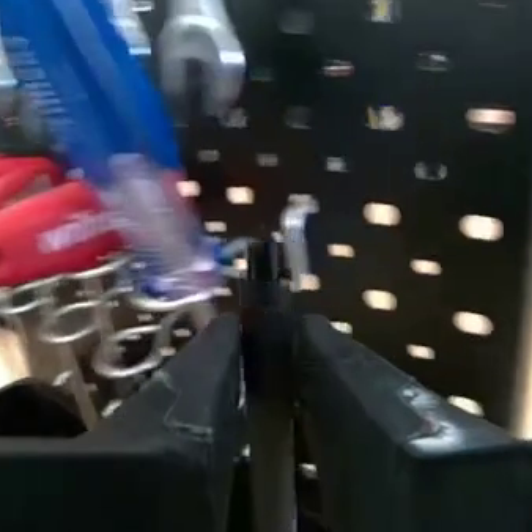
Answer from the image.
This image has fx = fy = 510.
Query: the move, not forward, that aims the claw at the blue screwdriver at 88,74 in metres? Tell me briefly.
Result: Move the gripper 0.041 metres left and 0.053 metres up.
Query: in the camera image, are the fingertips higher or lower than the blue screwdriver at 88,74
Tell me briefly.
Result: The fingertips are lower in the camera image.
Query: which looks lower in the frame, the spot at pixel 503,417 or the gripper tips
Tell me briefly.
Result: In the frame, the spot at pixel 503,417 appears lower than the gripper tips.
